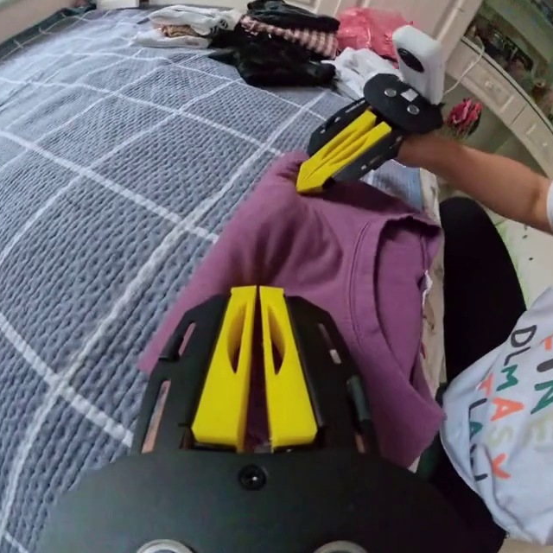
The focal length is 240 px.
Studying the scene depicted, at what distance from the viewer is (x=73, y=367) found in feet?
0.46

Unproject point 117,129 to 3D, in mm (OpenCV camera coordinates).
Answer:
(-228, -221, 271)

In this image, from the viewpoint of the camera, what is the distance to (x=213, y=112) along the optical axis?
33.5 cm

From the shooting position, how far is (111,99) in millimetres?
302

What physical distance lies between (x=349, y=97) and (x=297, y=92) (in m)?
0.15

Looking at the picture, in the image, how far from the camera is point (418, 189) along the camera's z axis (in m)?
0.40

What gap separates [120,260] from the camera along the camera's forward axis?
0.626 feet

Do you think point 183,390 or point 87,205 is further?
point 87,205

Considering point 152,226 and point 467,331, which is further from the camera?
point 467,331

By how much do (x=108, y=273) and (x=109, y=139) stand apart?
0.22 metres

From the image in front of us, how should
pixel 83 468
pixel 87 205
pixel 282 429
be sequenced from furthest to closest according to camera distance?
pixel 87 205 → pixel 83 468 → pixel 282 429

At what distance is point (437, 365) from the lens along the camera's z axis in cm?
25.1

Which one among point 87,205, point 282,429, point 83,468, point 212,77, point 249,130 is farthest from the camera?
point 212,77

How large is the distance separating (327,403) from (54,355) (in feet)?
0.68

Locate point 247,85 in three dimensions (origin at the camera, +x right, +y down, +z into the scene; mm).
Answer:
(-52, -392, 410)

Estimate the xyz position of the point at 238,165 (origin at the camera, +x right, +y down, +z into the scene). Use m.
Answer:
(-0.046, -0.142, 0.291)

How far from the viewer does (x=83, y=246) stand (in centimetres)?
18.5

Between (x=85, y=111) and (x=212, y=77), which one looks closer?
(x=85, y=111)

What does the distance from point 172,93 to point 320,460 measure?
0.51m

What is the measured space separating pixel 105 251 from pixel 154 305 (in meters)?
0.07

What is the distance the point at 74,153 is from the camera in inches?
9.22

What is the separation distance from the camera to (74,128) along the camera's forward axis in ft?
0.84

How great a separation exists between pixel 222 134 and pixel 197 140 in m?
0.04
